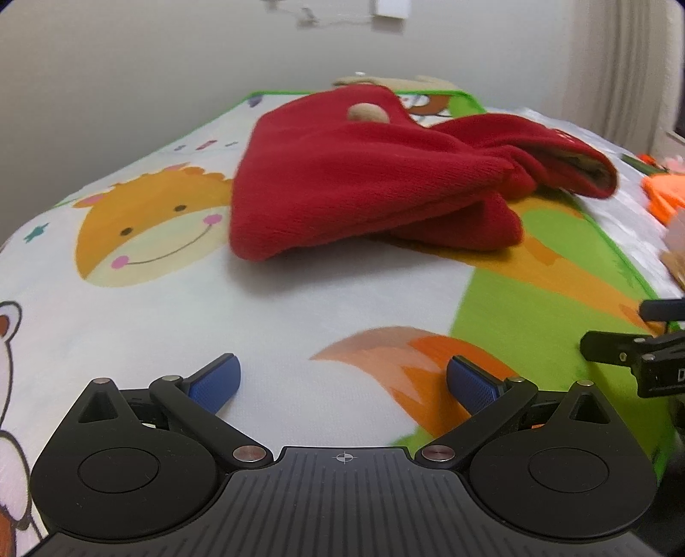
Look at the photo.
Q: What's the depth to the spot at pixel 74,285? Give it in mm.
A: 215 mm.
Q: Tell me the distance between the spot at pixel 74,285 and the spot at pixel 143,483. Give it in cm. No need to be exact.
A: 27 cm.
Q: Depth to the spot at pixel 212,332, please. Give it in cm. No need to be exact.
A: 18 cm.
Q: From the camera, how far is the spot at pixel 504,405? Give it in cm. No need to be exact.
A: 8 cm.
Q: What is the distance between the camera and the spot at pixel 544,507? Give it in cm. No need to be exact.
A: 4 cm.
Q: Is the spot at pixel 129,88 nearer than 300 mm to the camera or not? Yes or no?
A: No.
